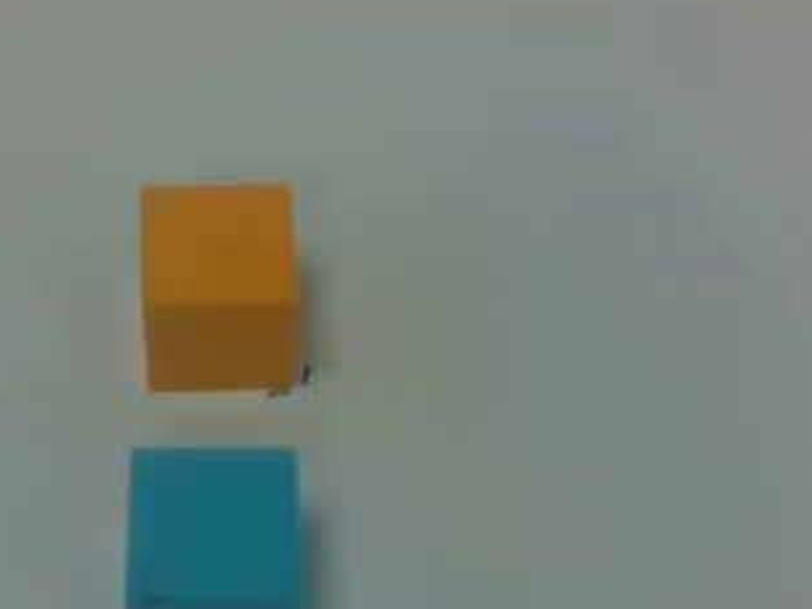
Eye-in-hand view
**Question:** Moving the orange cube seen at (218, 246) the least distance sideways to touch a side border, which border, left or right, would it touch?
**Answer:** Left.

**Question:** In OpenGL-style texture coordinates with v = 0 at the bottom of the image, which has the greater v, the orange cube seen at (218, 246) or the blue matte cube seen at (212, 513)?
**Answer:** The orange cube.

